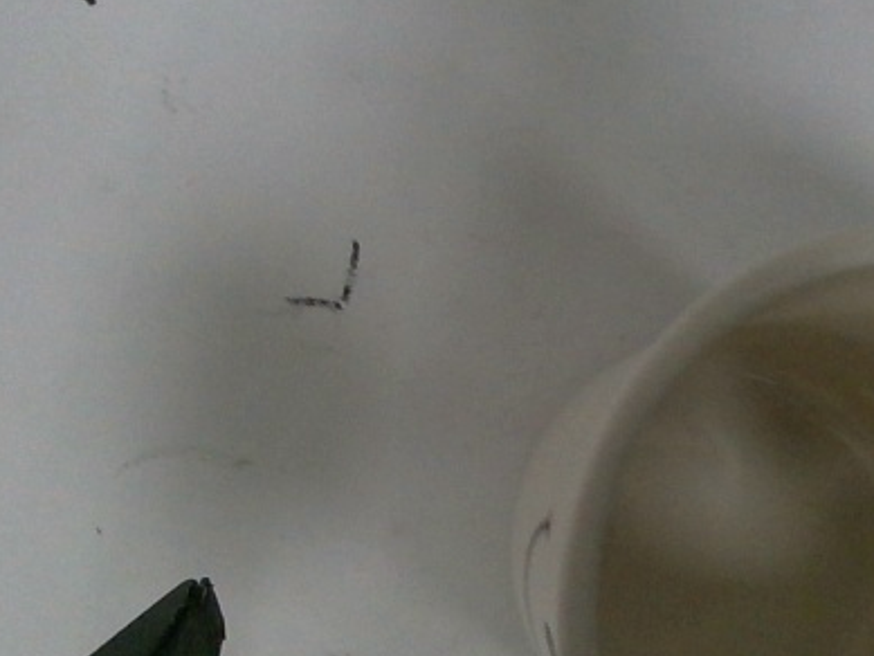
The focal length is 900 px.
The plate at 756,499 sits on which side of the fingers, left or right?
right
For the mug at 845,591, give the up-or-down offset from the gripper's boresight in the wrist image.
down 5.7 centimeters
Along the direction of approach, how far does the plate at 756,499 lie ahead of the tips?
roughly 7.2 centimeters
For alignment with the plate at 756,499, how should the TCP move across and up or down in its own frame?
right 4.7 centimeters / down 4.1 centimeters
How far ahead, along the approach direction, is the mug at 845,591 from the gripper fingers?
roughly 6.2 centimeters
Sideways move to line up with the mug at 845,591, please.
right 6.6 centimeters
